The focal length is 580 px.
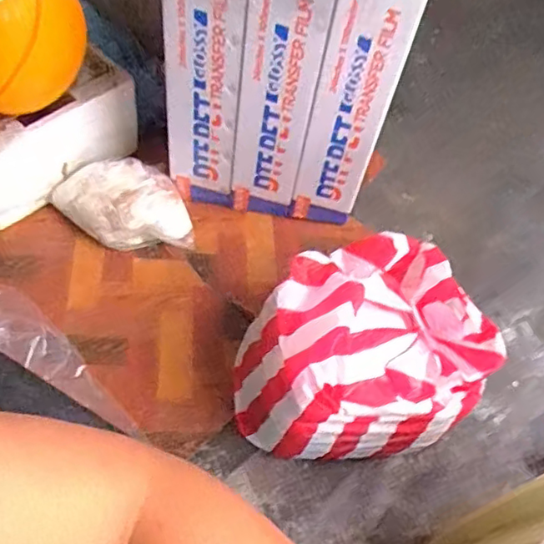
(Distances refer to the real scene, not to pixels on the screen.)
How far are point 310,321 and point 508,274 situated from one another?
2.503ft

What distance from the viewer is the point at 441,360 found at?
100.0cm

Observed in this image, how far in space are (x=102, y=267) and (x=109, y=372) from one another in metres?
0.28

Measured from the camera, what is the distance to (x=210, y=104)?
1282 mm

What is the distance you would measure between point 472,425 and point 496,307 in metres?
0.34

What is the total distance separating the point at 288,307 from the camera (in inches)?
44.29

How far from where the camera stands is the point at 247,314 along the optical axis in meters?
1.38

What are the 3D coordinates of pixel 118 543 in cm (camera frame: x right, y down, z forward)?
(-7.7, 13.6, 27.8)

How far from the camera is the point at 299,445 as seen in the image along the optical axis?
107.8 centimetres

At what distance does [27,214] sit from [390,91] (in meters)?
0.95

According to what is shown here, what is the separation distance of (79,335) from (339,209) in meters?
0.72

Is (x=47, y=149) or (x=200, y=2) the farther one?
(x=47, y=149)

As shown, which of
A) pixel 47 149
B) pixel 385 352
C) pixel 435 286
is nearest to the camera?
pixel 385 352

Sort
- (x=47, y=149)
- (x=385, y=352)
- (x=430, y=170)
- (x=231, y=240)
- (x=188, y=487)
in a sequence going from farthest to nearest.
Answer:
(x=430, y=170) > (x=231, y=240) > (x=47, y=149) > (x=385, y=352) > (x=188, y=487)

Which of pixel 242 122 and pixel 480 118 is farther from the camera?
pixel 480 118

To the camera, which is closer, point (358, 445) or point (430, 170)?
point (358, 445)

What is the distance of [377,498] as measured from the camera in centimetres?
115.8

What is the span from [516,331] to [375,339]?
604 mm

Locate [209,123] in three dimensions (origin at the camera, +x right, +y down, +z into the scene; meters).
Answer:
(-0.144, -0.338, 1.329)

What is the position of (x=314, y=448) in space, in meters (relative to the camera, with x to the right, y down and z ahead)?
(0.081, 0.338, 1.094)

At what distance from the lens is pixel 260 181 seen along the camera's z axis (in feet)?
4.80

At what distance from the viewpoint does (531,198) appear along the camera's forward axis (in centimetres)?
176.8

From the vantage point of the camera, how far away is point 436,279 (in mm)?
1123
